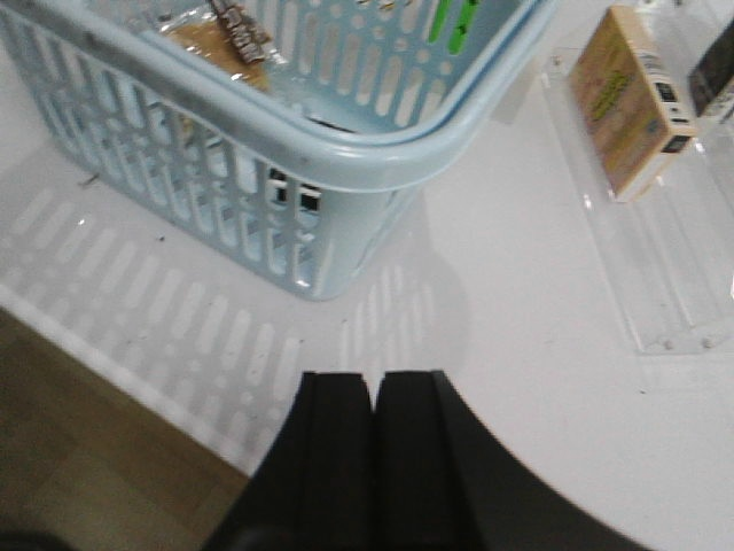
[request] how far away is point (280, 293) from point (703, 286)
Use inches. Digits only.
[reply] 13
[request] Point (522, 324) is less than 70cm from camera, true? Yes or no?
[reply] yes
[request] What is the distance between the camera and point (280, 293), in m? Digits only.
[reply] 0.40
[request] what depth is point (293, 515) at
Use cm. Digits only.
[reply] 7
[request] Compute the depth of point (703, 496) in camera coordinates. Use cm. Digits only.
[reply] 36
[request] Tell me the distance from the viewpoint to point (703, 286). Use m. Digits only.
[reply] 0.46
